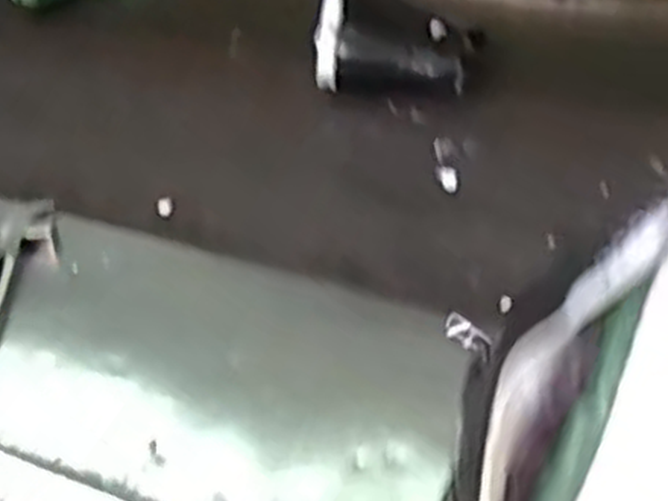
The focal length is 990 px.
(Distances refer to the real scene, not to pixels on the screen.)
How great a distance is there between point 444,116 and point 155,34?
0.348 meters

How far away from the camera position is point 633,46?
3.527 feet

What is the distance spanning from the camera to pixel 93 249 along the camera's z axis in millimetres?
703

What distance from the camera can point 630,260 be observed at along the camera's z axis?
298 millimetres

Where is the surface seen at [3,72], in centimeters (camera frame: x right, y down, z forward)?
(-34.8, -18.8, 100.2)

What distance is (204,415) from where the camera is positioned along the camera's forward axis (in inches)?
23.00

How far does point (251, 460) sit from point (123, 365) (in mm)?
111

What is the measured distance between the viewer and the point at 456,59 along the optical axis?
2.996 ft

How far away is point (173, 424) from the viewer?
1.896 feet

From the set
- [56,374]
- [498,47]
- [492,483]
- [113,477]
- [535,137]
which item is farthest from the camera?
[498,47]

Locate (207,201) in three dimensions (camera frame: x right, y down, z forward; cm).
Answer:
(-10.6, -4.1, 81.6)

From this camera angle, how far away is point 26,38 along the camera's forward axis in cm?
105.8

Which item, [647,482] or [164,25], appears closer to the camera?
[647,482]

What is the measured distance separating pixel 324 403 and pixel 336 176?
0.962 feet

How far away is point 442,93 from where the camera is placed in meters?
0.914

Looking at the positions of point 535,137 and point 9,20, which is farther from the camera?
point 9,20

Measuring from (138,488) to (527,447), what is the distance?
12.44 inches

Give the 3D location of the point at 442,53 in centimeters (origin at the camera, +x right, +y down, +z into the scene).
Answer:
(9.8, -18.0, 91.6)

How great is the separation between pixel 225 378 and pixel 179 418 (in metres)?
0.041

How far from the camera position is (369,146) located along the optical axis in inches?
34.40

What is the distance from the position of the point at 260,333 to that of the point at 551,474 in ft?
1.168

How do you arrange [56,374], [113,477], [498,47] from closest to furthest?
[113,477]
[56,374]
[498,47]

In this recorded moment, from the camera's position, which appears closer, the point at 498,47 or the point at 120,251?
the point at 120,251
